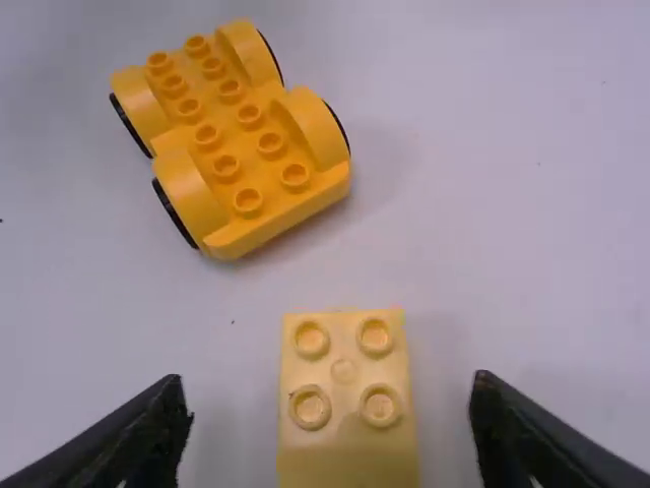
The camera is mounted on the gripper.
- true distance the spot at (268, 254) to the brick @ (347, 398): 6 centimeters
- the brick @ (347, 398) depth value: 9 centimeters
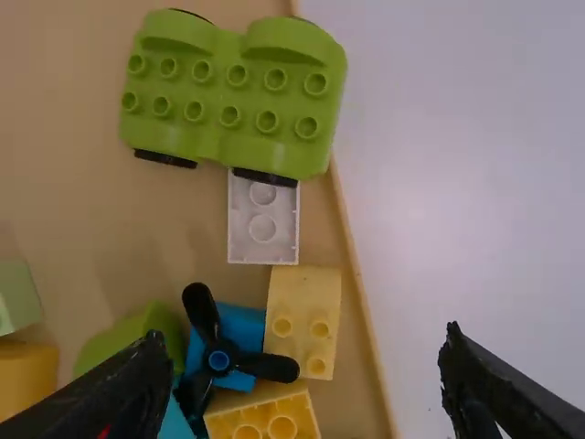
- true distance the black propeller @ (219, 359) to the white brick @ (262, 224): 6 centimeters
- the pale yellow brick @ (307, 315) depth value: 16 centimeters
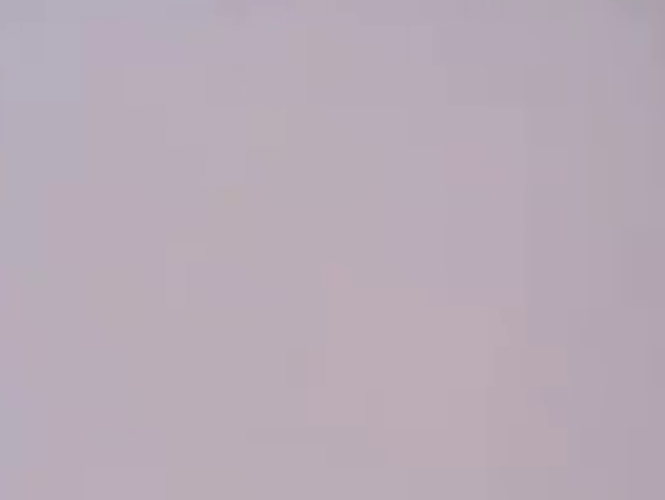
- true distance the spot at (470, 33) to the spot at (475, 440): 21 centimeters
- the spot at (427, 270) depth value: 30 centimeters
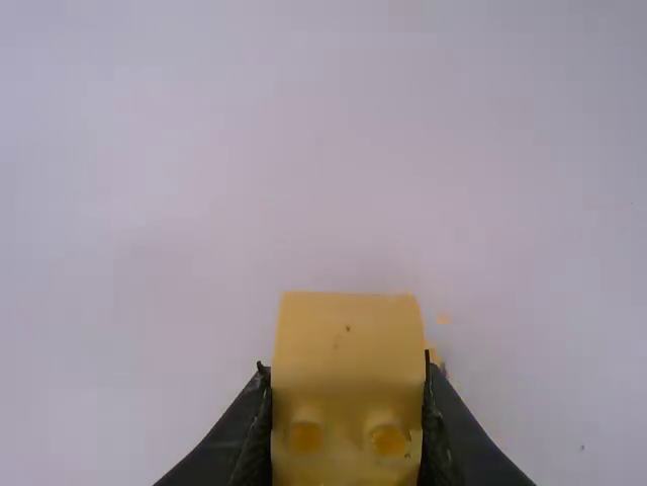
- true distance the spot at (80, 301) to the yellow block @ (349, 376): 21 centimeters
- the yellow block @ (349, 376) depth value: 8 centimeters
